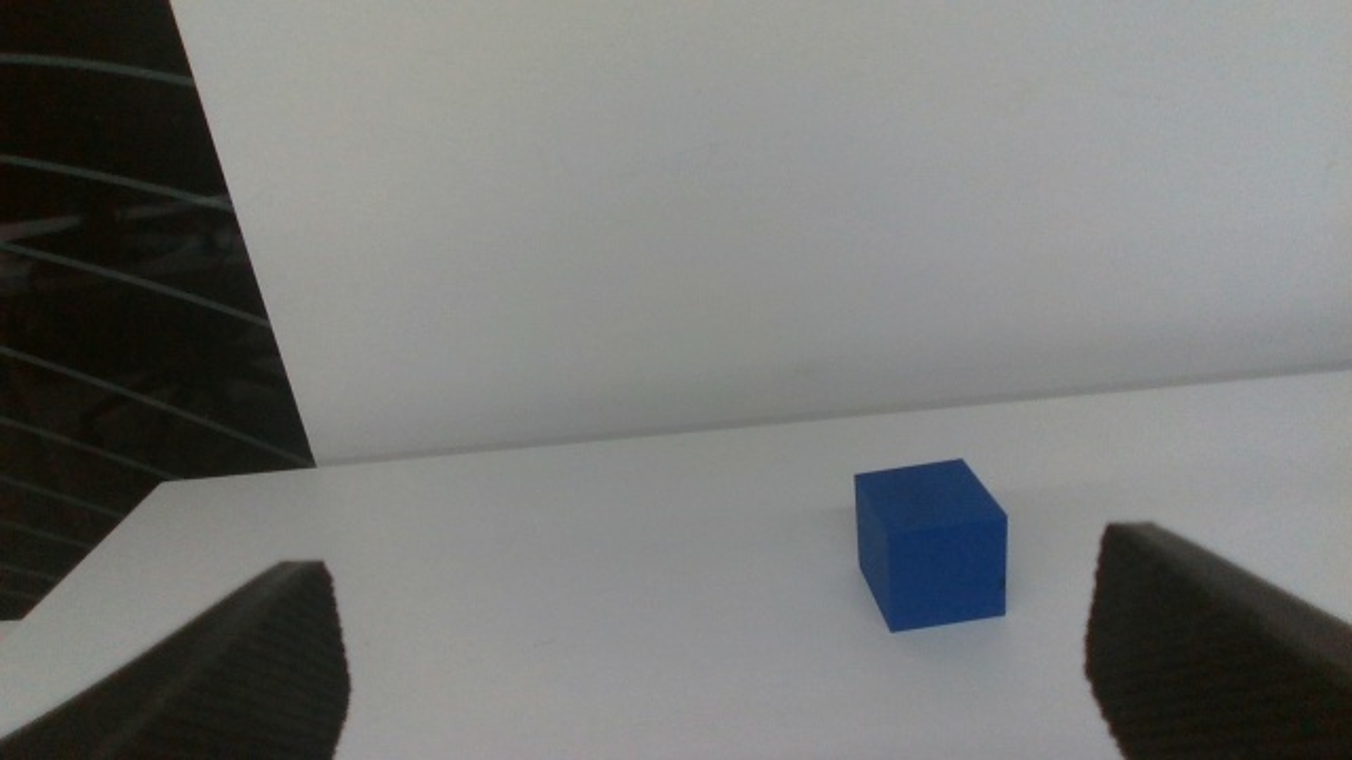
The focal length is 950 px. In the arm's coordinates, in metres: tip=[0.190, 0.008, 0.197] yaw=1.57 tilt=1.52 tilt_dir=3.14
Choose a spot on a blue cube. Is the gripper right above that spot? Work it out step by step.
Blue cube: at (932, 518)
Going straight down, the gripper lands: below the image
Gap right in the image ≈ 0.090 m
Gap up in the image ≈ 0.237 m
Image right, in the arm's axes = (cos(yaw), sin(yaw)) = (cos(1.57), sin(1.57)) = (0.001, 1.000)
Image up, in the arm's axes = (-sin(yaw), cos(yaw)) = (-1.000, 0.001)
Move = gap right × image right + gap up × image up = 0.090 × (0.001, 1.000) + 0.237 × (-1.000, 0.001) = (-0.237, 0.090) m
New position = tip + move = (0.190, 0.008) + (-0.237, 0.090) = (-0.047, 0.098) m
Length of the move = √((-0.237)² + 0.090²) = 0.254 m
Lined up (within 0.02 m)? 0.254 ≥ 0.02, so no
